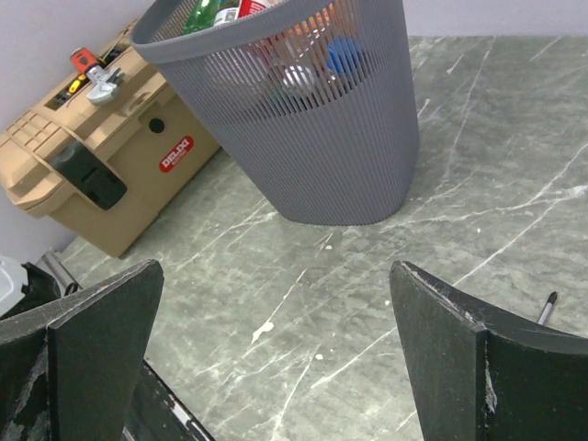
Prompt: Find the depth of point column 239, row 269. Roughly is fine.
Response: Point column 239, row 269 lies at roughly 558 millimeters from the camera.

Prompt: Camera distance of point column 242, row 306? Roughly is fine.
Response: The distance from the camera to point column 242, row 306 is 517 millimeters.

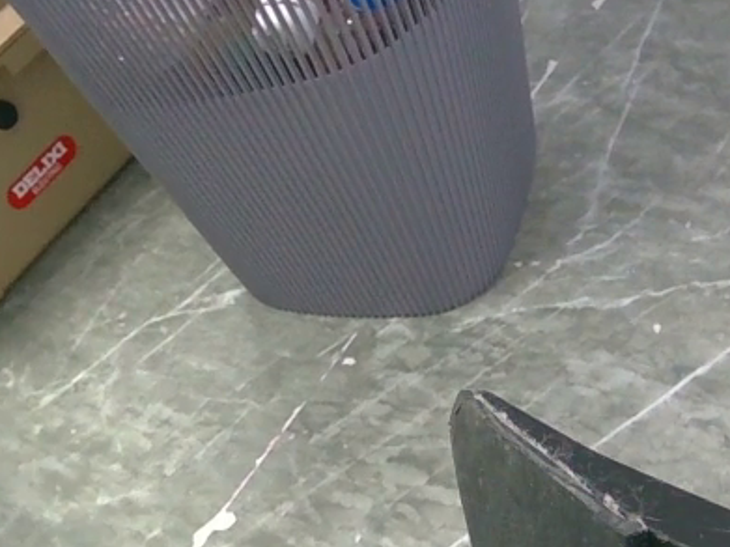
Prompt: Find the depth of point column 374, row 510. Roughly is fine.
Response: Point column 374, row 510 lies at roughly 447 millimeters from the camera.

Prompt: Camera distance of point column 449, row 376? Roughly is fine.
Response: The distance from the camera to point column 449, row 376 is 489 millimeters.

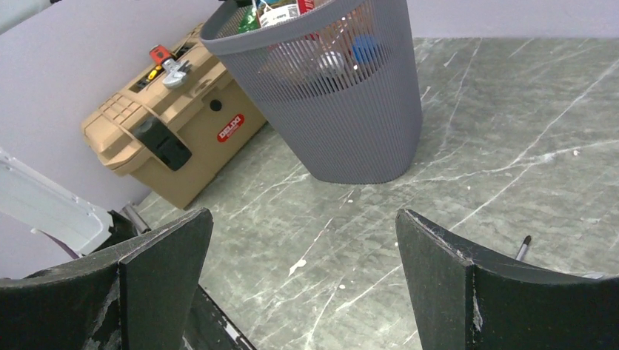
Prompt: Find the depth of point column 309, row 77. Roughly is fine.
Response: Point column 309, row 77 lies at roughly 379 millimeters from the camera.

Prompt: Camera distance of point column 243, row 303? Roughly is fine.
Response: The distance from the camera to point column 243, row 303 is 492 millimeters.

